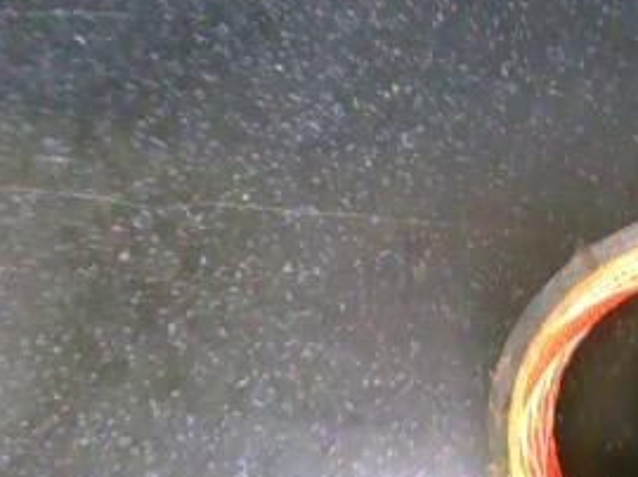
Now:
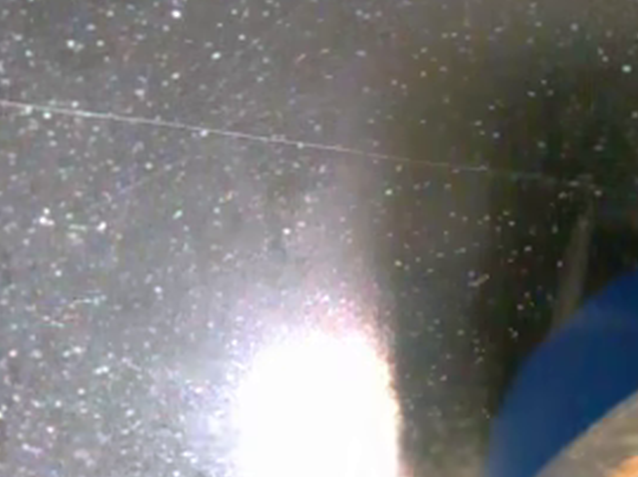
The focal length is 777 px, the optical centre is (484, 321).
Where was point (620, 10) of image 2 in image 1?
[589, 150]
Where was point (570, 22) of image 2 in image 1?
[564, 157]
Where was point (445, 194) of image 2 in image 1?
[500, 246]
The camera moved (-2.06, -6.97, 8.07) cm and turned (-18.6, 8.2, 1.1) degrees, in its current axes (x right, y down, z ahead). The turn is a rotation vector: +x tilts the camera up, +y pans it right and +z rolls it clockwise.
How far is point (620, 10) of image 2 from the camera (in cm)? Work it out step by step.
Match in image 1: (589, 150)
Lens distortion: small
Corrected for the turn = (589, 150) rotated by (18.6, -8.2, -1.1) degrees = (477, -144)
Shift in y = -144 - 10 = -154 px
Pixels from centre = -144 - 321 = -465 px
Depth = (focal length · move down - pixels from centre · move ahead) / shift = (777 · (-6.97) - (-465) · 8.07) / (-154) = (-5415.69 - (-3752.55)) / (-154) = -1663.14 / (-154) = 10.8 cm
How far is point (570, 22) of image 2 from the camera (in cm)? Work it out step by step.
Match in image 1: (564, 157)
Lens distortion: small
Corrected for the turn = (564, 157) rotated by (18.6, -8.2, -1.1) degrees = (448, -137)
Shift in y = -137 - 22 = -159 px
Pixels from centre = -137 - 321 = -458 px
Depth = (focal length · move down - pixels from centre · move ahead) / shift = (777 · (-6.97) - (-458) · 8.07) / (-159) = (-5415.69 - (-3696.06)) / (-159) = -1719.63 / (-159) = 10.8 cm
